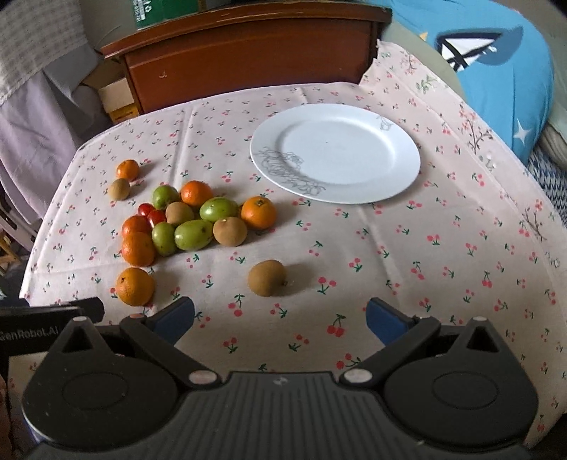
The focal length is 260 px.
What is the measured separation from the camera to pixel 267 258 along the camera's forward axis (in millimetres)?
225

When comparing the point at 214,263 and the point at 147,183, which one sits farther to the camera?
the point at 147,183

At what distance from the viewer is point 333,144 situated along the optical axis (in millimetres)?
311

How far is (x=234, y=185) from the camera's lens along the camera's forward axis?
0.936 ft

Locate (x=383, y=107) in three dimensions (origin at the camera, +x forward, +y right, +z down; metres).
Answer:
(0.372, 0.171, -0.215)

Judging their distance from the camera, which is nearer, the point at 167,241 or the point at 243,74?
the point at 167,241

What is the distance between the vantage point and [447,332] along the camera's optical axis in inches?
2.86

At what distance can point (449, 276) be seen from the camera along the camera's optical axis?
198 mm

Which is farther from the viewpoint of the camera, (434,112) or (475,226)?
(434,112)

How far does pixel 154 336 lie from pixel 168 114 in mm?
446

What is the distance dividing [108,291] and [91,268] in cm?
4.4

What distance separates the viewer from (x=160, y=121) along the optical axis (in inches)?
15.55

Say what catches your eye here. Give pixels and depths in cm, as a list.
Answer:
- lone brown fruit [267,278]: 19.1 cm
- empty white plate [400,166]: 27.4 cm

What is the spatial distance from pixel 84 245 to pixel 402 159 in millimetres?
392

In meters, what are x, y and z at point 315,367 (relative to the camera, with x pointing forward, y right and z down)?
(0.167, 0.025, 0.091)

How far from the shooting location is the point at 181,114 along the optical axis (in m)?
0.399

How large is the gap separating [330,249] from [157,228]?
15.6 centimetres

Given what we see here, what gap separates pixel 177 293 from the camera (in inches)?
8.29
